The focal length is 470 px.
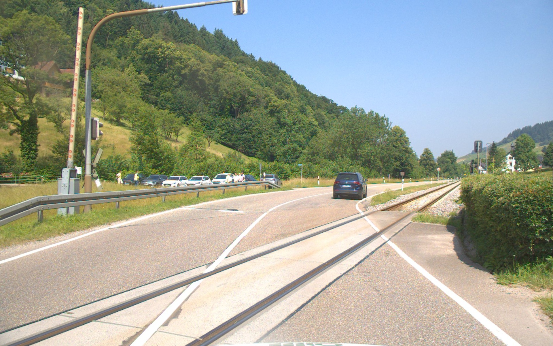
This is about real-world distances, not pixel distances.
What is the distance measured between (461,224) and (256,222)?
5.97 m

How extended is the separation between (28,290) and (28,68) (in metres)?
56.9

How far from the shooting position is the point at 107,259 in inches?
296

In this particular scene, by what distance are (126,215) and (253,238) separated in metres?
4.94

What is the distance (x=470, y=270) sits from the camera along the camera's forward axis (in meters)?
7.06

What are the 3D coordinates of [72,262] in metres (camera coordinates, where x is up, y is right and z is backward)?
(-1.38, -3.27, -7.29)

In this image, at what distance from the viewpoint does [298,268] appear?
279 inches

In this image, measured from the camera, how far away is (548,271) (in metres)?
6.43

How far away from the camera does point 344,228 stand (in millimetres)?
12226

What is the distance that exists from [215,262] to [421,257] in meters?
3.64

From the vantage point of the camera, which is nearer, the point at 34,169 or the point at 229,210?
the point at 229,210

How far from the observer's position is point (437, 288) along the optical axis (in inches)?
237

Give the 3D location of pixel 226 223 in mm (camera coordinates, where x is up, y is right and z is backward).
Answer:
(-1380, -1493, -12656)

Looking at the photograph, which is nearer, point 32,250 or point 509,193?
point 509,193

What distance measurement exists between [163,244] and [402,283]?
16.2 feet

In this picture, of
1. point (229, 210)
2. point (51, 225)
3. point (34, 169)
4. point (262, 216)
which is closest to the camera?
point (51, 225)

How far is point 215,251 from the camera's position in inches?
335

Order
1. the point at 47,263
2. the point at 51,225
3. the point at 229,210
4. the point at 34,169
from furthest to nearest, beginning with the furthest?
the point at 34,169 → the point at 229,210 → the point at 51,225 → the point at 47,263

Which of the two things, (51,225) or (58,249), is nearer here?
(58,249)

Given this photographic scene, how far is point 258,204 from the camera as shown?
19.9 meters

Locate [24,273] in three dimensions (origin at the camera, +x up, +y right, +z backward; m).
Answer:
(-1.38, -3.61, -6.54)

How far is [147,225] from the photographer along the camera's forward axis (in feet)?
38.4

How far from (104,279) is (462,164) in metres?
12.7
